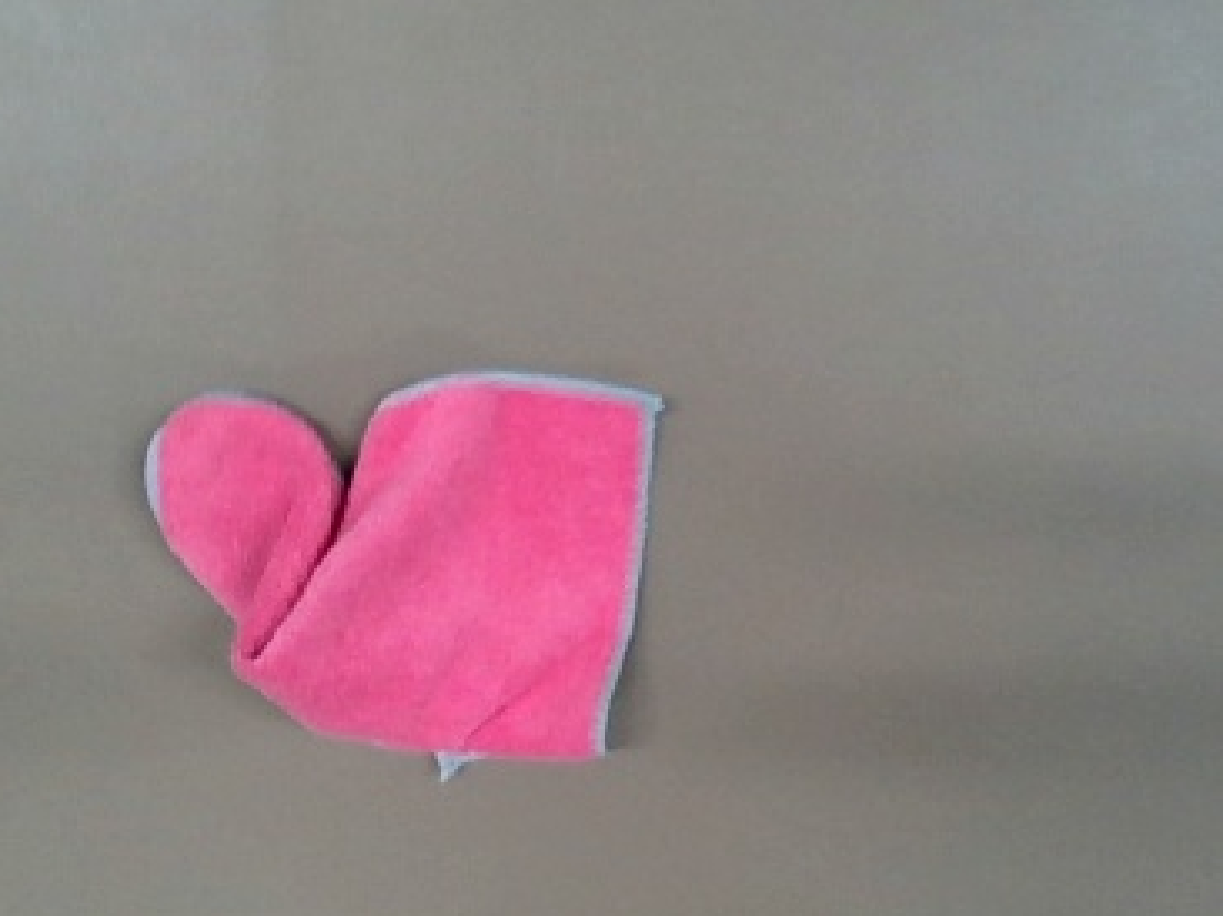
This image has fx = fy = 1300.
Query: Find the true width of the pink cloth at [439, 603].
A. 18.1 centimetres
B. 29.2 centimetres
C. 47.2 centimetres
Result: A
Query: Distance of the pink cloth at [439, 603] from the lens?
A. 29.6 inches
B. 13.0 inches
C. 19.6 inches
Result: C
